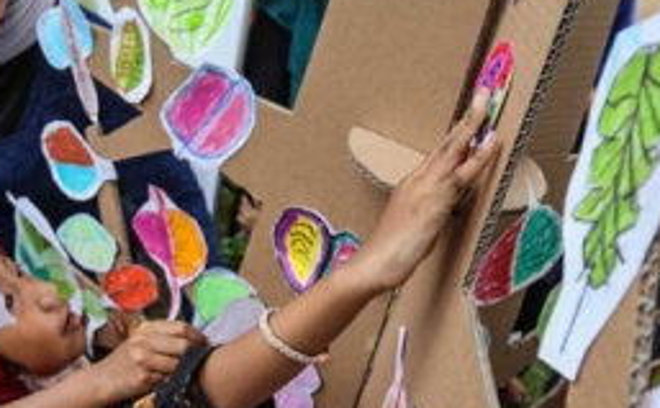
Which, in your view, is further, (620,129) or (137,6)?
(137,6)

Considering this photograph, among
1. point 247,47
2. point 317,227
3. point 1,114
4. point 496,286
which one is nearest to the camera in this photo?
point 496,286

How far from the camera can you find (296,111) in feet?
2.59

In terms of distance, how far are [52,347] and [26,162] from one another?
1.48 feet

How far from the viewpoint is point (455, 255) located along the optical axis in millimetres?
600

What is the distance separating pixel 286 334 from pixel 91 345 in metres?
0.51

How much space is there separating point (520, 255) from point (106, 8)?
611 mm

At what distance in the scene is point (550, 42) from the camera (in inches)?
20.5

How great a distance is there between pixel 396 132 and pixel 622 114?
1.08 ft

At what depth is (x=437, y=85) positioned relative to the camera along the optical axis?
679mm

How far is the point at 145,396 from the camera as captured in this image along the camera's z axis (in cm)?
76

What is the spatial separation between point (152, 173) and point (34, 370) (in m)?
0.39

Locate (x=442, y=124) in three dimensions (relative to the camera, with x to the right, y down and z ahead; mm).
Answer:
(86, -61, 684)

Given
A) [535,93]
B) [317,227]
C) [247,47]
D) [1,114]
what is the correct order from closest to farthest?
[535,93], [317,227], [1,114], [247,47]

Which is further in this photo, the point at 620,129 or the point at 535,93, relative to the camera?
the point at 535,93

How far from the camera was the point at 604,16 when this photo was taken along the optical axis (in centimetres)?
60

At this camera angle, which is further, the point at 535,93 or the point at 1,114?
the point at 1,114

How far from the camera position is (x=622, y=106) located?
0.40 metres

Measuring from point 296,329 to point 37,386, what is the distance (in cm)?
35

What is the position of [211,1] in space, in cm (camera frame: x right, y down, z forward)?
(-12, -19, 81)

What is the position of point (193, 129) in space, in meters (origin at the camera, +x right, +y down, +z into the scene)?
(-0.14, -0.08, 0.86)

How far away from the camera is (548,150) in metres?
0.71

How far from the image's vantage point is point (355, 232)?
0.77 m
